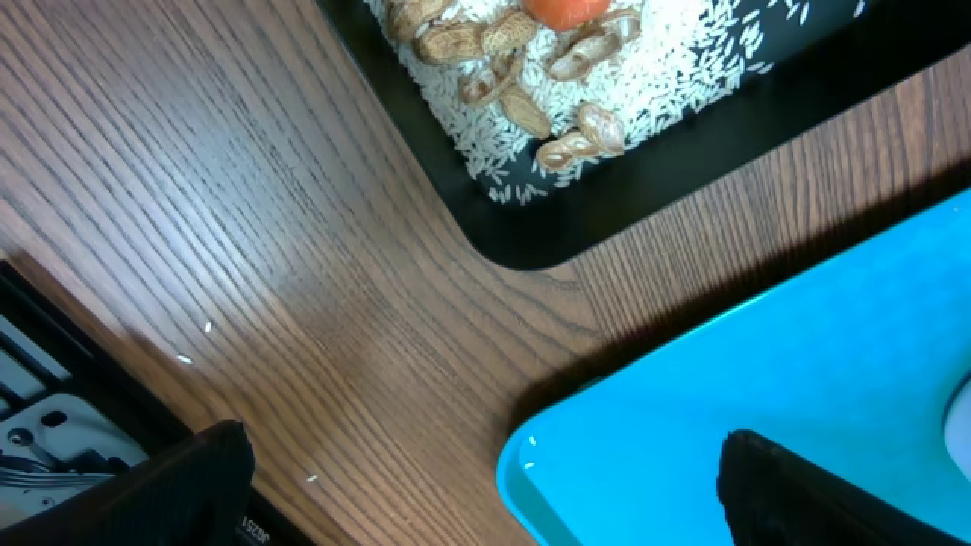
wrist cam up-down from the tool axis to the black tray at [841, 59] (m) = up: 0.065
the black tray at [841, 59] L/R of the gripper = right
gripper advance to level with the black tray at [841, 59] (m) = 0.117
